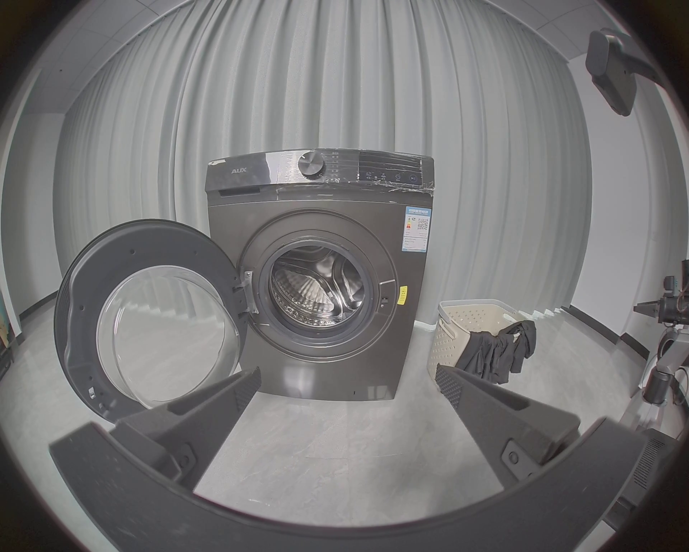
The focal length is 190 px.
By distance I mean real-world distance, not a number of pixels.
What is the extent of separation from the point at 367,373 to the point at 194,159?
4.529 ft

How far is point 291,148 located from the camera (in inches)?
31.86

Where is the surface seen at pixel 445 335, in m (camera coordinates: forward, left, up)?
(0.663, -0.400, -0.237)

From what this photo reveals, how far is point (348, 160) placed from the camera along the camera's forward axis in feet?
1.269

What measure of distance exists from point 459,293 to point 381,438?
96.3cm

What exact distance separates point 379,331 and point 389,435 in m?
0.399

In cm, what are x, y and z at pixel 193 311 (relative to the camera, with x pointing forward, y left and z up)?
(105.8, 104.2, -24.7)

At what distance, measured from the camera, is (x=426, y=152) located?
2.746ft

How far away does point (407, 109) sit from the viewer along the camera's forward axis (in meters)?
0.761

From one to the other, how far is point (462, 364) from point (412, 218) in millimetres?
517

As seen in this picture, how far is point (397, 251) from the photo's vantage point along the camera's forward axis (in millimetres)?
455

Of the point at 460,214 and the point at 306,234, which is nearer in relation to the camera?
the point at 306,234

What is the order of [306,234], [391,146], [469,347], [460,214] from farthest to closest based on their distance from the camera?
[460,214] > [391,146] > [469,347] > [306,234]

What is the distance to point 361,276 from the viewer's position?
0.482 meters

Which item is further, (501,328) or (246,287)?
(501,328)

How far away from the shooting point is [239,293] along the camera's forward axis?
1.486 feet

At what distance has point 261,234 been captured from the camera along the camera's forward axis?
45.5cm
